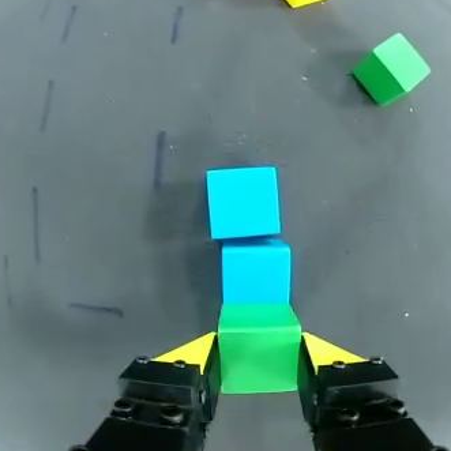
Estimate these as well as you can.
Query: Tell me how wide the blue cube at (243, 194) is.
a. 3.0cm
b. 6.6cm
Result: a
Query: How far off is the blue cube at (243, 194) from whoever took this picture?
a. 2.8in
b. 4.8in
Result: b
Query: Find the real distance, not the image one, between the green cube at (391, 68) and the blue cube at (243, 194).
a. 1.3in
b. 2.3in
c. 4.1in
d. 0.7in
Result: c
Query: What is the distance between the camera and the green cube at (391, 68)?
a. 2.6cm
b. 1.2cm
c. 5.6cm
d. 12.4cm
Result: d
